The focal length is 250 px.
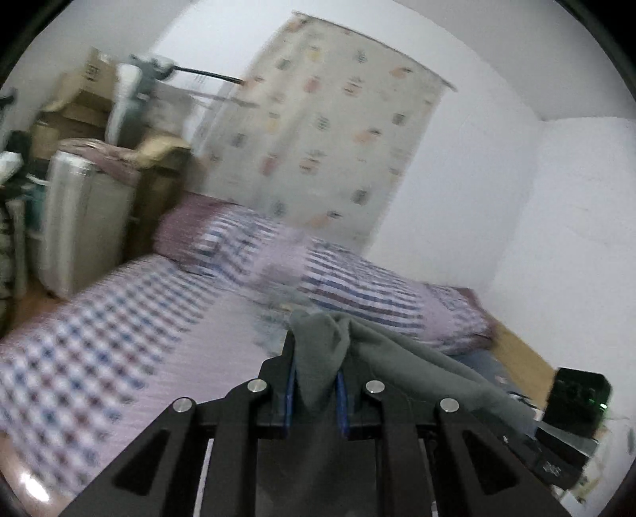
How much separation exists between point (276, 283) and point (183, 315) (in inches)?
16.09

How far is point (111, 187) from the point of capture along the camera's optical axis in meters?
0.724

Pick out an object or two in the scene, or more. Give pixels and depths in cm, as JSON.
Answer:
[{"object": "rolled quilt", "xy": [357, 278], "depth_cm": 108.6}]

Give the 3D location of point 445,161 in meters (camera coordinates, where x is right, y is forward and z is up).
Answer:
(0.874, 1.309, 0.753)

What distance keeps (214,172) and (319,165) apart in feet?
2.034

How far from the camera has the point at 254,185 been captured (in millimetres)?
1318

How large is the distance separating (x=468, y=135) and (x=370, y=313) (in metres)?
1.431

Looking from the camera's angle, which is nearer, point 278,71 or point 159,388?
point 159,388

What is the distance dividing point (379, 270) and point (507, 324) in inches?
41.63

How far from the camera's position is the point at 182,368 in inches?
17.96

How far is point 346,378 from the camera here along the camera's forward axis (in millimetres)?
84

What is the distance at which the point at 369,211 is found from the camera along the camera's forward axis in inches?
55.49

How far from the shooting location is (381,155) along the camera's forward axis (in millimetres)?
1300

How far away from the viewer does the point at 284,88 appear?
1134mm

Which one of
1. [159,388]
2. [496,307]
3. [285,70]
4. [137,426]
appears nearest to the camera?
[137,426]

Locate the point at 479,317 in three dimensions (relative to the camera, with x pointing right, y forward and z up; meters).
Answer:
(0.994, 1.200, -0.251)

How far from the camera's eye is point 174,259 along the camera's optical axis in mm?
805

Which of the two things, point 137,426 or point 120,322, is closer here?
point 137,426
